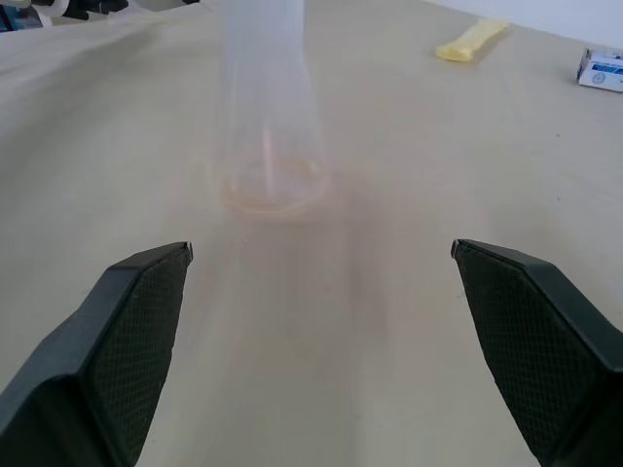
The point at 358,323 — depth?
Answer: about 20 centimetres
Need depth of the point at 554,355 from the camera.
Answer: about 6 centimetres
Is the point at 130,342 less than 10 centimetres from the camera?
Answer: yes
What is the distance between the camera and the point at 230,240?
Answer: about 24 centimetres
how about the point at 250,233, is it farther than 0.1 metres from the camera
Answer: yes
